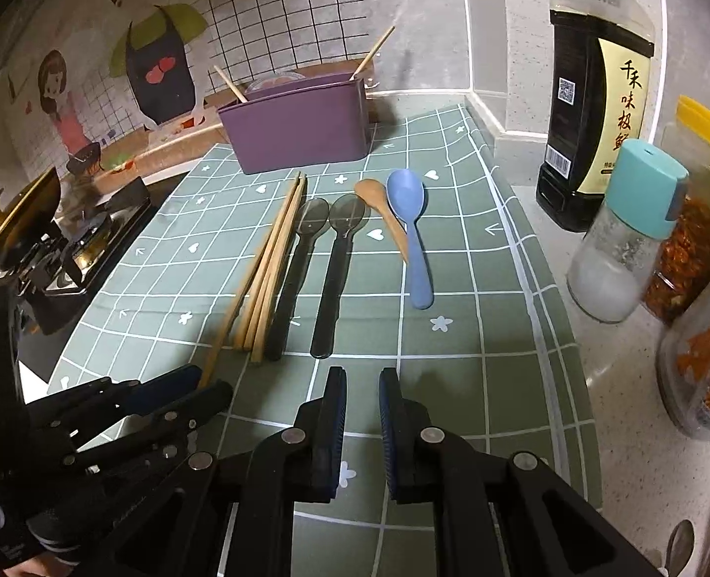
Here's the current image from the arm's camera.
- Can you tell me which is farther away, the surface at (214, 423) or the surface at (448, 48)?
- the surface at (448, 48)
- Can you tell me which is farther away, the surface at (315, 407) or the surface at (422, 467)?
- the surface at (315, 407)
- Can you tell me which is farther away, the surface at (526, 213) or the surface at (155, 161)?
- the surface at (155, 161)
- Find the depth of the surface at (420, 183). No need to be exact.
- approx. 11 inches
